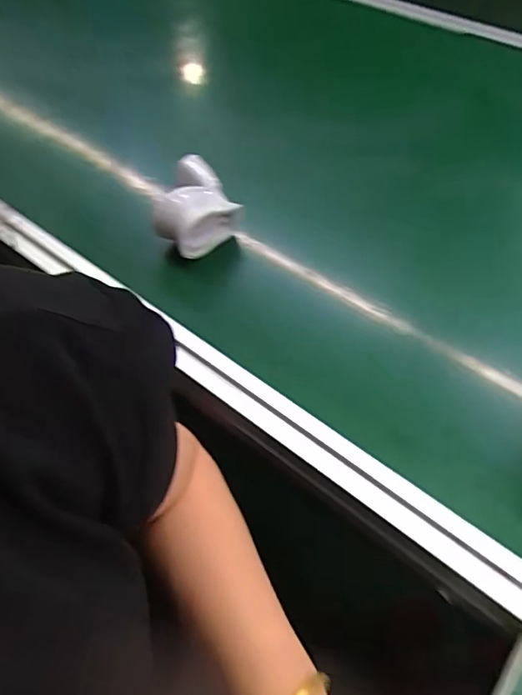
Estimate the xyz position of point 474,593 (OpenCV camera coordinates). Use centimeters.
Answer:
(16.3, 18.8, 38.6)

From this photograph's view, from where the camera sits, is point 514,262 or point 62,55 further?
point 514,262

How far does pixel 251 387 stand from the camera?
0.49 m

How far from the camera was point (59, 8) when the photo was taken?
3.219 feet

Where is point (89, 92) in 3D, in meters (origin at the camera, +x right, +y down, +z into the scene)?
(-0.344, -0.513, 1.013)

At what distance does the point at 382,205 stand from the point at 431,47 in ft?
1.22

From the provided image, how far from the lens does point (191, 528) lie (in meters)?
0.36

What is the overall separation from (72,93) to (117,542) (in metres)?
1.02

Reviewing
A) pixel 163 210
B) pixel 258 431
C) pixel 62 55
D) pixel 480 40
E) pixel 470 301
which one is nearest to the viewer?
pixel 258 431

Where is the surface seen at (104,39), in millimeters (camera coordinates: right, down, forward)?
(-299, -588, 965)

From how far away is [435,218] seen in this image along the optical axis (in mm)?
1208

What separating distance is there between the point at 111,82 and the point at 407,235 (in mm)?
731

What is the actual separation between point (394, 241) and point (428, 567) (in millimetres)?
972

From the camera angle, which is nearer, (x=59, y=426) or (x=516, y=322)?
(x=59, y=426)

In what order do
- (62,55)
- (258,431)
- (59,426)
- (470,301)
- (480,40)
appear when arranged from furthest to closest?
(470,301) → (62,55) → (480,40) → (258,431) → (59,426)

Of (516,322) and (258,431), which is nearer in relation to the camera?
(258,431)

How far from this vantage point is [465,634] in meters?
0.61

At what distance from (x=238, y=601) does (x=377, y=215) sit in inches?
40.92

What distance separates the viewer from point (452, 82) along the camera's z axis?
943 mm

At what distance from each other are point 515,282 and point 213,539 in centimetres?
122.3

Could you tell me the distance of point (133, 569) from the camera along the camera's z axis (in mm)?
294

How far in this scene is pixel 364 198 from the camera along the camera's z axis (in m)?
1.13

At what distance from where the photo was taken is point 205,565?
13.76 inches
